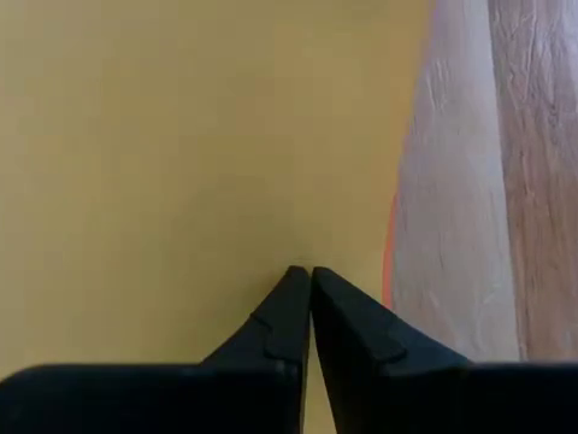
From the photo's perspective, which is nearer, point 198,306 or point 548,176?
point 198,306

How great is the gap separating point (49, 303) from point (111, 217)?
0.026m

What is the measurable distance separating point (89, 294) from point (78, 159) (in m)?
0.034

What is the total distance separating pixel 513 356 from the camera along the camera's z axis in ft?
0.396

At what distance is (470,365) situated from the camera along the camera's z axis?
37 mm

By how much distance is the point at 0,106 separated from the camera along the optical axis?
0.306 ft

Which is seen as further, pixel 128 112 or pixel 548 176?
pixel 548 176

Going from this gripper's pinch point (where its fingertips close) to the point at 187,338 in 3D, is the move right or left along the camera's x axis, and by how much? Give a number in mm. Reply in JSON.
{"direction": "left", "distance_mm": 33}

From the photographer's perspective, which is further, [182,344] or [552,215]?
[552,215]

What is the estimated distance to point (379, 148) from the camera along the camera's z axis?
4.40 inches

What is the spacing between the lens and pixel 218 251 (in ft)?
0.335

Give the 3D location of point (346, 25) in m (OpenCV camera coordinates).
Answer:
(0.016, -0.054, 0.112)

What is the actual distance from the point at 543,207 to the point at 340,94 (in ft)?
0.246

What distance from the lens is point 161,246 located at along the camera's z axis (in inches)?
3.92

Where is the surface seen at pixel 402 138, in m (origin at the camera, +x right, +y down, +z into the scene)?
(0.033, -0.023, 0.115)

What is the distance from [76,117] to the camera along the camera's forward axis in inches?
3.81

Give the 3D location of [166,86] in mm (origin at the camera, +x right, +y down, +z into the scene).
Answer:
(-32, -34, 101)

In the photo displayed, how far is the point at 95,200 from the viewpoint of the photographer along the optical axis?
9.7cm

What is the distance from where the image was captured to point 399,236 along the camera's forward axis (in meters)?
0.114

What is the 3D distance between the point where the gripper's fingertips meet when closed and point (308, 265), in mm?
7

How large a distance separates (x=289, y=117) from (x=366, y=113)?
0.073 ft

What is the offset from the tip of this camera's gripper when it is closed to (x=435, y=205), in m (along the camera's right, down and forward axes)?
(0.037, -0.024, 0.008)

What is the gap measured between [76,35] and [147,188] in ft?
0.139

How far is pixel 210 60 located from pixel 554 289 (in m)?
0.125
